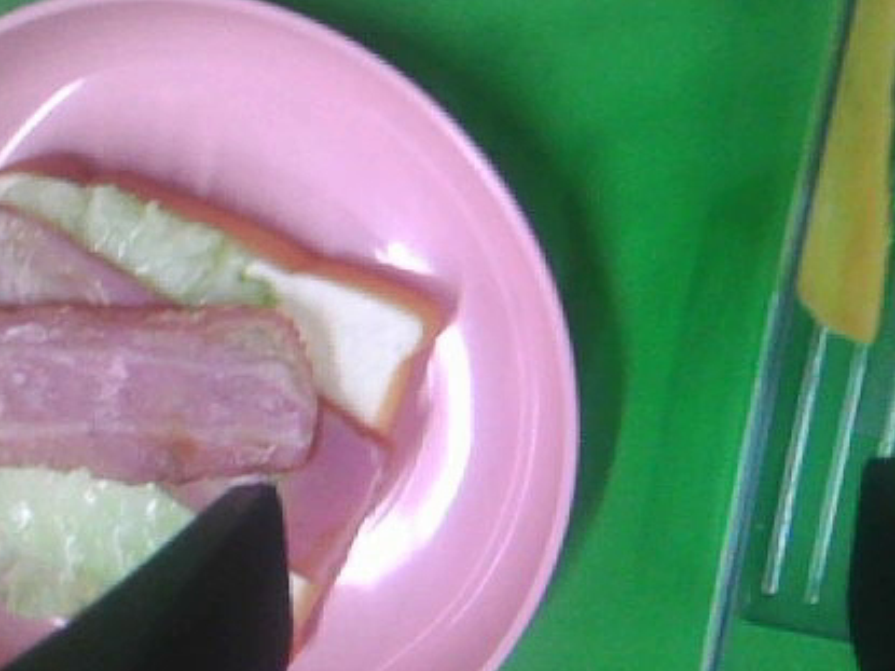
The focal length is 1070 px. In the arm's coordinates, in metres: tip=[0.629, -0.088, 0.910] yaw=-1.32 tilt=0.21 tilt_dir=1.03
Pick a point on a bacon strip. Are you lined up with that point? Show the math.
Bacon strip: at (171, 395)
Spot straight below the gripper: (634, 252)
Error right in the image ~ -0.112 m
Error up in the image ~ -0.032 m
Image right, in the arm's axes = (cos(yaw), sin(yaw)) = (cos(-1.32), sin(-1.32)) = (0.248, -0.969)
Image up, in the arm's axes = (-sin(yaw), cos(yaw)) = (0.969, 0.248)
Move = error right * image right + error up * image up = -0.112 * (0.248, -0.969) + (-0.032) * (0.969, 0.248) = (-0.059, 0.101) m
Target = tip + move = (0.629, -0.088) + (-0.059, 0.101) = (0.570, 0.013) m
Distance to move = sqrt((-0.059)**2 + 0.101**2) = 0.117 m
Lined up (within 0.02 m)? 0.117 >= 0.02, so no
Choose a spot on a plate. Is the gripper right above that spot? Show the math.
Plate: at (203, 91)
Spot straight below the gripper: (634, 252)
Error right in the image ~ -0.114 m
Error up in the image ~ 0.040 m
Image right, in the arm's axes = (cos(yaw), sin(yaw)) = (cos(-1.32), sin(-1.32)) = (0.248, -0.969)
Image up, in the arm's axes = (-sin(yaw), cos(yaw)) = (0.969, 0.248)
Move = error right * image right + error up * image up = -0.114 * (0.248, -0.969) + 0.040 * (0.969, 0.248) = (0.010, 0.120) m
Target = tip + move = (0.629, -0.088) + (0.010, 0.120) = (0.639, 0.032) m
Distance to move = sqrt(0.010**2 + 0.120**2) = 0.120 m
Lined up (within 0.02 m)? 0.120 >= 0.02, so no
